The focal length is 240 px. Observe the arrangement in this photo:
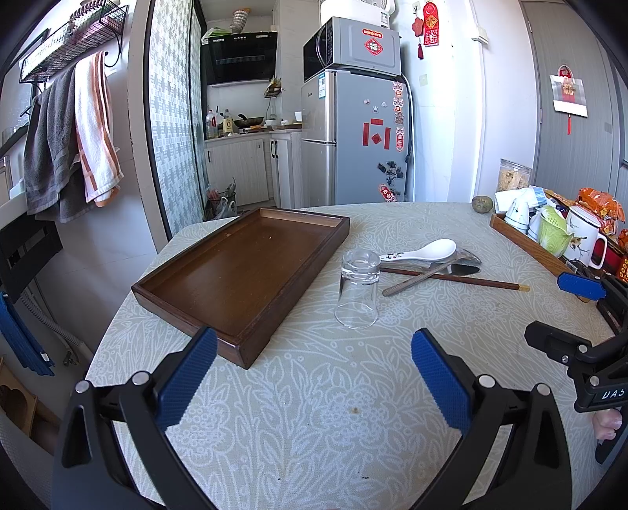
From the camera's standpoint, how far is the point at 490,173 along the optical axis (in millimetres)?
825

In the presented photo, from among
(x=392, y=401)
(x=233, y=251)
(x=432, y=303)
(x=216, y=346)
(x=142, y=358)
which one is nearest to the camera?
(x=216, y=346)

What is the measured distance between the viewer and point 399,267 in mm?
298

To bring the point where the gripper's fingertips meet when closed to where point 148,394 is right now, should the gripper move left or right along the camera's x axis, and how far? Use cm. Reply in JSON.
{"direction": "left", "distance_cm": 5.3}

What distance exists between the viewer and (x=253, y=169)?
6.672ft

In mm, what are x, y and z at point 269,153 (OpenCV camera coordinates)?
(-388, -953, 2001)

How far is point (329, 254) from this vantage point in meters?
0.318

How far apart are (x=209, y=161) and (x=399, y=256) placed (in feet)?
6.721

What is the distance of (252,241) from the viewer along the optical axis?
1.168ft

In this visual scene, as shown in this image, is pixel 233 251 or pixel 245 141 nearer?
pixel 233 251

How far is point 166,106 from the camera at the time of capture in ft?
2.682

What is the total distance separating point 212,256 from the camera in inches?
12.55

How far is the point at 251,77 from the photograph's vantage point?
1.899 m

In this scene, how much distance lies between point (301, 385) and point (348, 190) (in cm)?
91.4

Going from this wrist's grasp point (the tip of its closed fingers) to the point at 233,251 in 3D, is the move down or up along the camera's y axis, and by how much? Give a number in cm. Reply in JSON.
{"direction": "up", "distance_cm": 4.6}

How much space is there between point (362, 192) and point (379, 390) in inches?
37.12

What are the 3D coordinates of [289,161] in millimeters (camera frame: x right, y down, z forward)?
(-131, -556, 1280)

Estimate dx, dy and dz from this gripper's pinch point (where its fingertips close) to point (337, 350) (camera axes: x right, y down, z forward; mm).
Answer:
(22, 43, 65)

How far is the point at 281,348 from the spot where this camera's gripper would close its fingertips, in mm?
84

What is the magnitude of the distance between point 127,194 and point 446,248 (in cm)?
77.0

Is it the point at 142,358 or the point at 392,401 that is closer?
the point at 392,401

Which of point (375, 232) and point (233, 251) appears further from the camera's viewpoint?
point (375, 232)

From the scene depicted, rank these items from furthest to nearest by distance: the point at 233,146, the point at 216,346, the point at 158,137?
the point at 233,146 > the point at 158,137 > the point at 216,346

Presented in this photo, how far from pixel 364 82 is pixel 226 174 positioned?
1.557 meters

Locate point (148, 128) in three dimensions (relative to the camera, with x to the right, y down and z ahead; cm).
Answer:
(-60.2, -47.9, 63.6)

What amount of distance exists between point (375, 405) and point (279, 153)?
63.96 inches

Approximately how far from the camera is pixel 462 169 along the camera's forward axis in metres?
0.813
